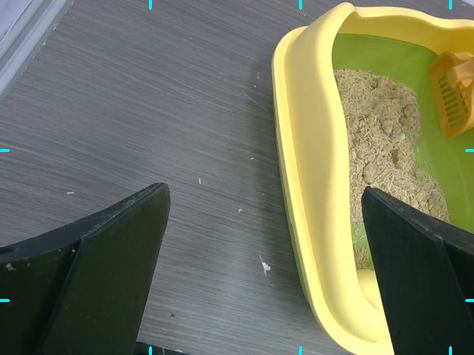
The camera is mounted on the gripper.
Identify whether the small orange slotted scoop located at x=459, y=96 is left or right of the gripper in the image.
right

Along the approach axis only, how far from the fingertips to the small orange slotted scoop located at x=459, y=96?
231 mm

